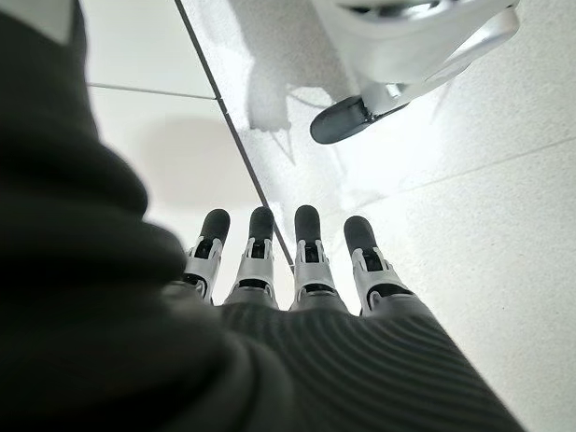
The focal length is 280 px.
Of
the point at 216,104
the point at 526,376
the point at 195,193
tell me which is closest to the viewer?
the point at 195,193

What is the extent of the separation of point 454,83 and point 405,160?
0.141m

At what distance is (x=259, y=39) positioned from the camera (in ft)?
1.679

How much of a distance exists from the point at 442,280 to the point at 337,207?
0.259 m

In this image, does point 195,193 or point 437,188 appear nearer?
point 195,193

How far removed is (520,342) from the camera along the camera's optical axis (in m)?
0.606

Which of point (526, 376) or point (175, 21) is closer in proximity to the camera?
point (175, 21)

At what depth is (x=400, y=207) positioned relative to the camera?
56.7 cm

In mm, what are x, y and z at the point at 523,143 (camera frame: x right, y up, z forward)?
(395, 123, 506)

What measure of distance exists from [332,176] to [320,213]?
79 millimetres

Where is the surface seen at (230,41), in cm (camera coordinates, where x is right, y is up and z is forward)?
(-10.9, 32.8, 51.8)

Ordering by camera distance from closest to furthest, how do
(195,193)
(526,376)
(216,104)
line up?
(195,193) → (216,104) → (526,376)

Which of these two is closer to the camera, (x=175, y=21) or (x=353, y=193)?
(x=175, y=21)

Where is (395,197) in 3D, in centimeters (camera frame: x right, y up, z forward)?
(20.6, 3.6, 56.2)

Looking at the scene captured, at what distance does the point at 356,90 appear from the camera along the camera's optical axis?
1.691 ft

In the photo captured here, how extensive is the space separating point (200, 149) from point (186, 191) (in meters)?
0.082

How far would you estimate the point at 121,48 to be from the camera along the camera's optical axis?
0.286 m

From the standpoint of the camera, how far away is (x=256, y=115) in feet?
1.804

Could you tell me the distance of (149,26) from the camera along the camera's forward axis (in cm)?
34.5

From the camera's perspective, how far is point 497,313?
1.959 ft

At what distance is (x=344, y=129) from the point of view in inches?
20.00

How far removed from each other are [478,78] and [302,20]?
30.9 cm

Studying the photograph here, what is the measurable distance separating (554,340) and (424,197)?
398mm
